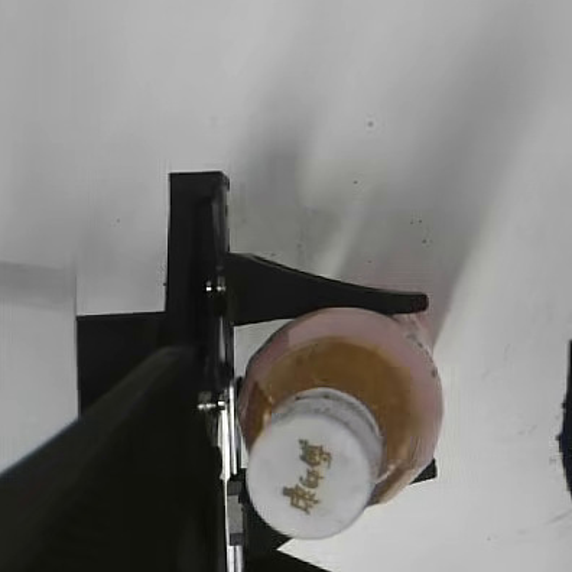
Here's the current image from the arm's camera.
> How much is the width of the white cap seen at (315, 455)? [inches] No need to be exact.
1 in.
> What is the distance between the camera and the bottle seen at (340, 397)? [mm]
173 mm.
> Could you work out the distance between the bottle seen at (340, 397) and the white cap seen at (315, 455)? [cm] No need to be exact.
2 cm.
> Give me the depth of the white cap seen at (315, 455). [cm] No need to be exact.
16 cm.
